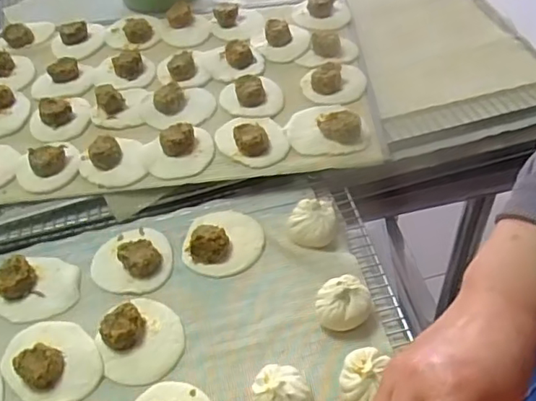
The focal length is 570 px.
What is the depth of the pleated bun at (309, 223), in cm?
65.2
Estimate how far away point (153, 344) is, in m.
0.565
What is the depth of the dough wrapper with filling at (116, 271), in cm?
65.0
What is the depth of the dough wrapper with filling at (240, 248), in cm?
65.7
